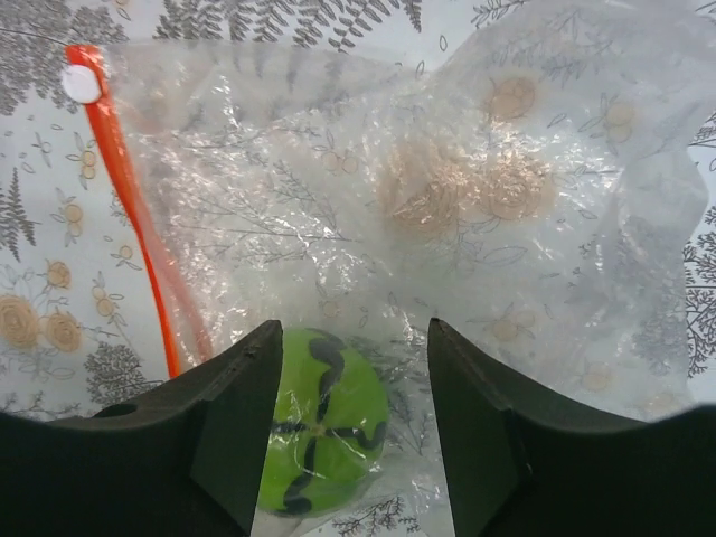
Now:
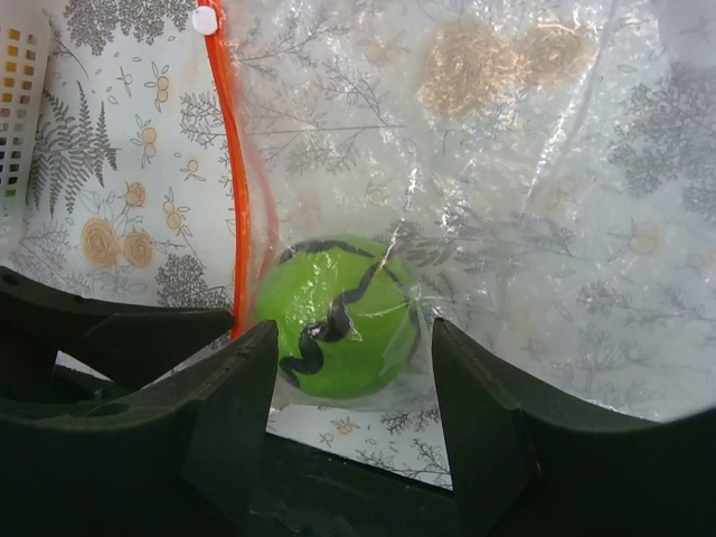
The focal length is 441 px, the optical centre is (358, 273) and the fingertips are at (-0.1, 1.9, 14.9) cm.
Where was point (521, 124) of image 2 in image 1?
[483, 255]
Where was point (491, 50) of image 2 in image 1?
[455, 178]
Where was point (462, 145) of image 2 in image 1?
[422, 269]
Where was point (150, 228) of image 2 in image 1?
[77, 312]
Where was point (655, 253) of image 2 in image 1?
[607, 390]
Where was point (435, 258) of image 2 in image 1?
[391, 376]
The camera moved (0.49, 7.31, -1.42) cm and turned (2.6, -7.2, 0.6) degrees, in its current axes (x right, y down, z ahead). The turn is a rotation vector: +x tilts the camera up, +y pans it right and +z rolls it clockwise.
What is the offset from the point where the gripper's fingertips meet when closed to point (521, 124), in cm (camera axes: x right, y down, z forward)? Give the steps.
Match in image 1: (483, 255)
Lens distortion: small
Without the rotation = (483, 255) rotated by (-2.6, 7.2, -0.6) degrees = (545, 273)
Disparity in y = 273 − 124 = 149 px
Pixels from centre = 273 − 273 = 0 px
Depth = (focal length × move down − pixels from centre × move ahead) ÷ disparity = (441 × 7.31 − 0 × (-1.42)) ÷ 149 = (3223.71 − 0) ÷ 149 = 3223.71 ÷ 149 = 21.6 cm
Right of the camera = (x − centre x) × depth ÷ focal length = (521 − 358) × 21.6 ÷ 441 = 8.0 cm
Down from the camera = (y − centre y) × depth ÷ focal length = (124 − 273) × 21.6 ÷ 441 = -7.3 cm
Offset = (right, down, depth) − fingertips = (8.0, -7.3, 21.6) − (-0.1, 1.9, 14.9) = (8.1, -9.2, 6.7) cm
Would closing now pinch that exact spot? no
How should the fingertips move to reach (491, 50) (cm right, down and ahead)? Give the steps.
Match in image 1: (455, 178)
Lens distortion: small
Without the rotation = (455, 178) rotated by (-2.6, 7.2, -0.6) degrees = (513, 194)
Disparity in y = 194 − 50 = 144 px
Pixels from centre = 194 − 273 = -79 px
Depth = (focal length × move down − pixels from centre × move ahead) ÷ disparity = (441 × 7.31 − (-79) × (-1.42)) ÷ 144 = (3223.71 − 112.18) ÷ 144 = 3111.53 ÷ 144 = 21.6 cm
Right of the camera = (x − centre x) × depth ÷ focal length = (491 − 358) × 21.6 ÷ 441 = 6.5 cm
Down from the camera = (y − centre y) × depth ÷ focal length = (50 − 273) × 21.6 ÷ 441 = -10.9 cm
Offset = (right, down, depth) − fingertips = (6.5, -10.9, 21.6) − (-0.1, 1.9, 14.9) = (6.6, -12.8, 6.7) cm
Would closing now pinch that exact spot? no
